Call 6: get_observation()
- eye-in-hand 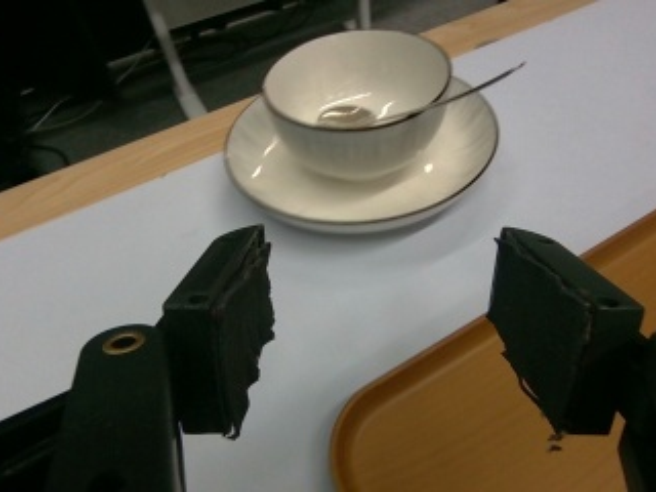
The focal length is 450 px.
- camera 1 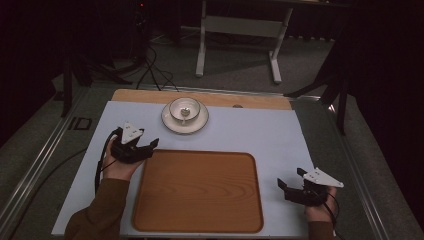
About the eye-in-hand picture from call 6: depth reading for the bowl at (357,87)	0.312 meters.
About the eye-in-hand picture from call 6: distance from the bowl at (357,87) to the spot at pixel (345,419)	0.222 meters.
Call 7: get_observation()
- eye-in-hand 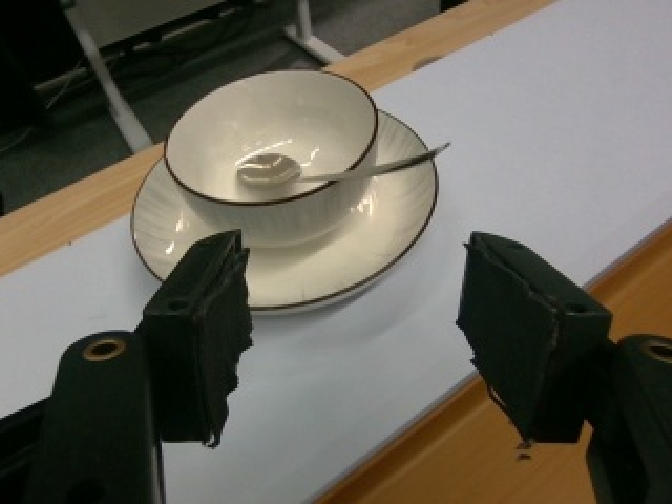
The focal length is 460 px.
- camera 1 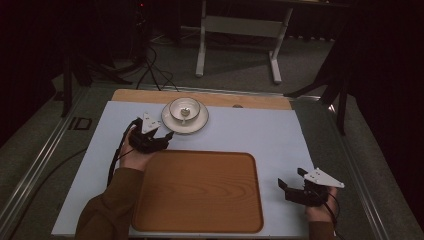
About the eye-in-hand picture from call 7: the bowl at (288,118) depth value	0.280 meters.
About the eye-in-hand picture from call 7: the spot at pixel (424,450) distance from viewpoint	0.194 meters.
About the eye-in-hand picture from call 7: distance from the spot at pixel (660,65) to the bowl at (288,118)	0.299 meters.
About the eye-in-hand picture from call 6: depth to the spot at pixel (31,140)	1.584 meters.
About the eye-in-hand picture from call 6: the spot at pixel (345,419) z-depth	0.192 meters.
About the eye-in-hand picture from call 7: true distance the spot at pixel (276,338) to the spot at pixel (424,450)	0.091 meters.
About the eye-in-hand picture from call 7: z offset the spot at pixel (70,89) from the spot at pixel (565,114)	1.362 meters.
